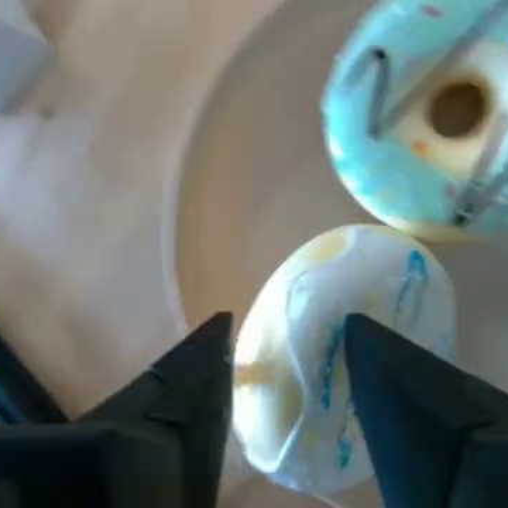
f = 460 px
| gripper lateral delta to the white donut near [306, 346] | 0.002 m to the right |
| the pale blue iced donut near [472, 113] left or right of hand | Right |
| the pale blue iced donut near [472, 113] vert. offset from the gripper's centerline, wrist cam | 0.049 m up |
| the pale blue iced donut near [472, 113] forward offset from the jaw tips along the approach axis | 0.053 m |
